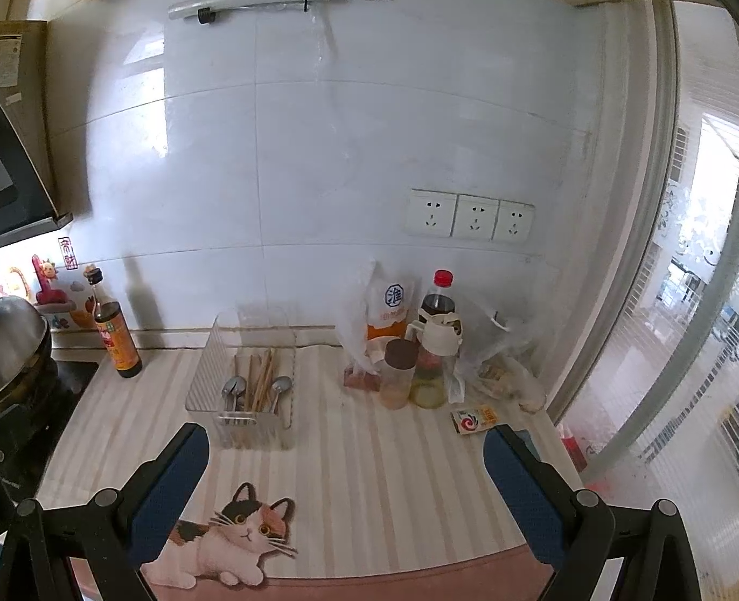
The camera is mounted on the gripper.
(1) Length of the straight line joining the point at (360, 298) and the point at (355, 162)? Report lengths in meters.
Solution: 0.234 meters
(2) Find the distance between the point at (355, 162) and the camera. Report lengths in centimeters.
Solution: 51.2 centimeters
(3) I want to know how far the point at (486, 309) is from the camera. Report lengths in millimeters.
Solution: 567 millimeters
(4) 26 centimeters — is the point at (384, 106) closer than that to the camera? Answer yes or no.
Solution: No
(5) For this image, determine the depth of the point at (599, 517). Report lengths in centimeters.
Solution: 5.4 centimeters
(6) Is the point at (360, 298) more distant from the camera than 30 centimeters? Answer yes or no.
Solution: Yes
